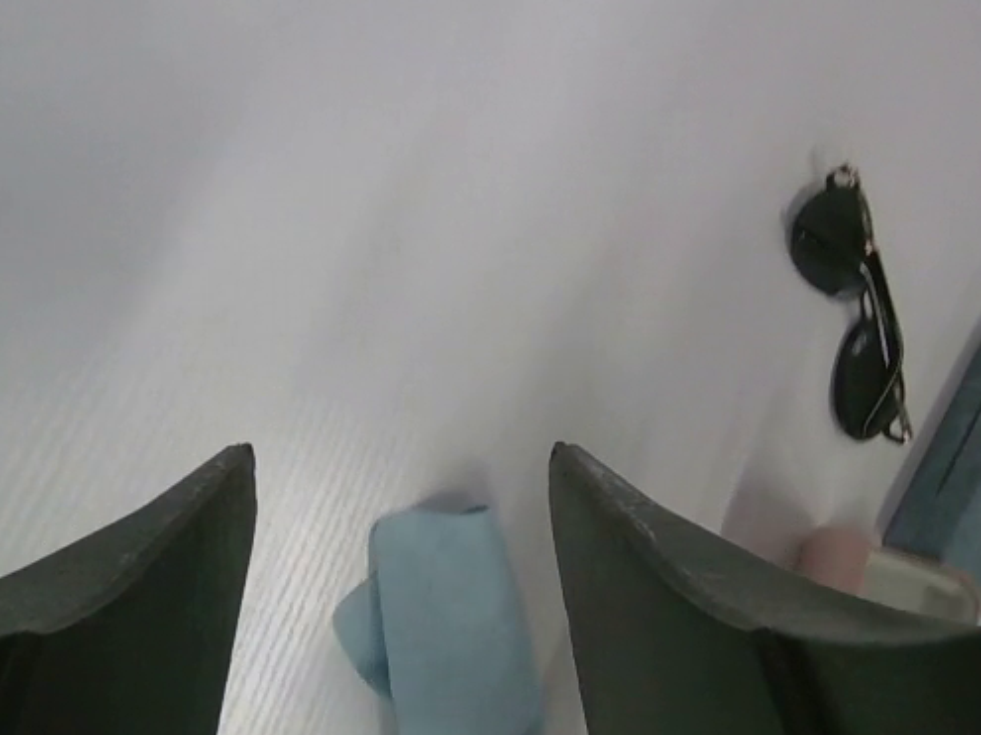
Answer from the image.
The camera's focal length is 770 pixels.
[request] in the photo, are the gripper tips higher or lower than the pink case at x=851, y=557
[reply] higher
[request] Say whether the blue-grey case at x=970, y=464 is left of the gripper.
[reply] nope
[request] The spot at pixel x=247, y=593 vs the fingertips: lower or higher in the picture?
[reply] lower
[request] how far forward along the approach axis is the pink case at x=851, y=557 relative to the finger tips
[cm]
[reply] 6.5
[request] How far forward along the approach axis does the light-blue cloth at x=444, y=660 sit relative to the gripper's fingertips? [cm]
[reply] 2.2
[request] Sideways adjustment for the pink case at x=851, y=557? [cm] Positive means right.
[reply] 20.1
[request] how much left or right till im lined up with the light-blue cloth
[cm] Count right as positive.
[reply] 1.9
